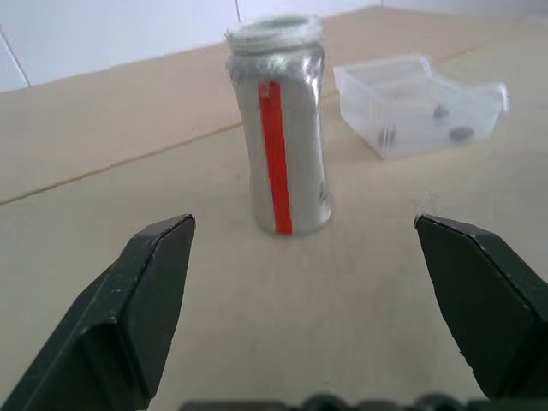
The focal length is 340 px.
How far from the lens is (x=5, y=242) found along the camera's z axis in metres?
0.227

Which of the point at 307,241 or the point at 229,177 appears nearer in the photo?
the point at 307,241

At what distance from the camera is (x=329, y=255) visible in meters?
0.187

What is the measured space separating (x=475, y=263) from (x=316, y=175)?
0.406 feet

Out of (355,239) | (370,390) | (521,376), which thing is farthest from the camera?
(355,239)

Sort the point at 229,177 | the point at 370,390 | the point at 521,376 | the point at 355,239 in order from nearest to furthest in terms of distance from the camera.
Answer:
the point at 521,376 < the point at 370,390 < the point at 355,239 < the point at 229,177

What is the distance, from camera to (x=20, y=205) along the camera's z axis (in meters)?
0.264

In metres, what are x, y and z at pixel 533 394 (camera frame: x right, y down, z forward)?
(0.048, 0.035, 0.062)

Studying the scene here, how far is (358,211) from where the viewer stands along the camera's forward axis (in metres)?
0.215

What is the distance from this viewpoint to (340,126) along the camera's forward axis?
1.022ft

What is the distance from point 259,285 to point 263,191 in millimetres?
55

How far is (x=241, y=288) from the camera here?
0.572ft

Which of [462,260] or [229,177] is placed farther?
[229,177]

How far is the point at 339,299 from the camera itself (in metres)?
0.161

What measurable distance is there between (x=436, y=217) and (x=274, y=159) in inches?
4.03

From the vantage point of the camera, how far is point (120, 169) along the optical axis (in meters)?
0.294

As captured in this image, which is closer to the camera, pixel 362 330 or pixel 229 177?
pixel 362 330

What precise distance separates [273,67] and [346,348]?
0.129 meters

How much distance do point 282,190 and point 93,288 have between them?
13.5 cm

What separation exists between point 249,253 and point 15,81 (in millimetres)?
612

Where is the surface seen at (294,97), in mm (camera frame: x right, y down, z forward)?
(9, -53, 162)

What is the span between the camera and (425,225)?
0.318 feet

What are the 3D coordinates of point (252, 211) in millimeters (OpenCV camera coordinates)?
(-16, 3, 226)
